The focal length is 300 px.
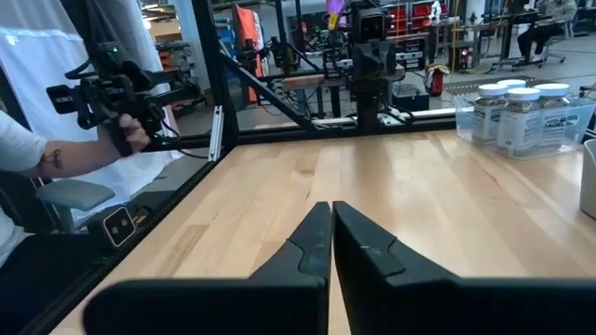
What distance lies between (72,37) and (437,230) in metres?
2.77

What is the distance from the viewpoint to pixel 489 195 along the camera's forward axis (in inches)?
16.85

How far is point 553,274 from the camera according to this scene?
11.35 inches

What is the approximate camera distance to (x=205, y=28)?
2.294ft

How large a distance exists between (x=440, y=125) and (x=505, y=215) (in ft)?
1.22

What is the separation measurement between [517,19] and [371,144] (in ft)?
19.17

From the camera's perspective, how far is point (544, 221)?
0.36m

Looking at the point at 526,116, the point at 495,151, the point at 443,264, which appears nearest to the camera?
the point at 443,264

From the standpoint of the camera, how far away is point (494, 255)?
321mm

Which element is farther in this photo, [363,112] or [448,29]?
[448,29]

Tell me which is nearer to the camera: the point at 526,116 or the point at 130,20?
the point at 526,116

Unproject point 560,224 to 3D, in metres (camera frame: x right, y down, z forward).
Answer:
(0.307, 0.066, 0.353)

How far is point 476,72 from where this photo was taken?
16.901 ft

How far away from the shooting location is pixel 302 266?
0.204 feet

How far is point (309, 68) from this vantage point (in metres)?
2.23

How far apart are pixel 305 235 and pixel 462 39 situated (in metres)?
6.11

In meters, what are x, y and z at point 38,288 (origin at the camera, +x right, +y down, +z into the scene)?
(-0.319, 0.147, 0.368)

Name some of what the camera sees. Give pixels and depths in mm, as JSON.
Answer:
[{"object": "white-capped jars", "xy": [521, 113], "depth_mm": 492}]
